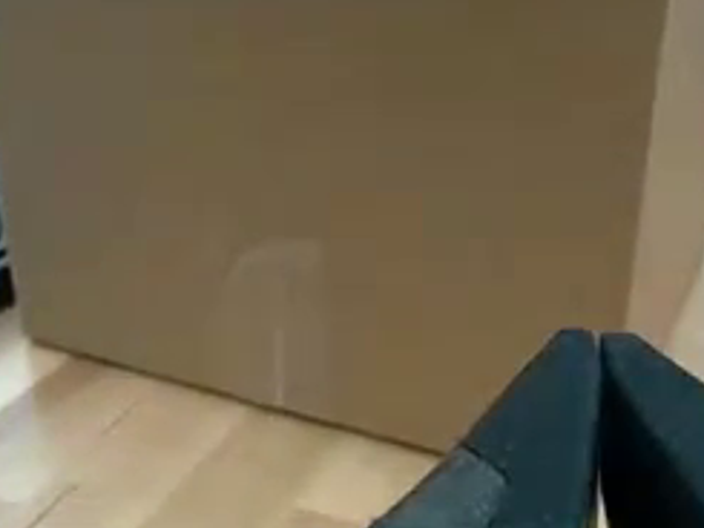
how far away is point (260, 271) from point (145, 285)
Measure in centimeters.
5.2

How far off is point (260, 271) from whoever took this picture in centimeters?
33.1

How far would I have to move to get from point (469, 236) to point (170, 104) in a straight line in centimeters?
10.7

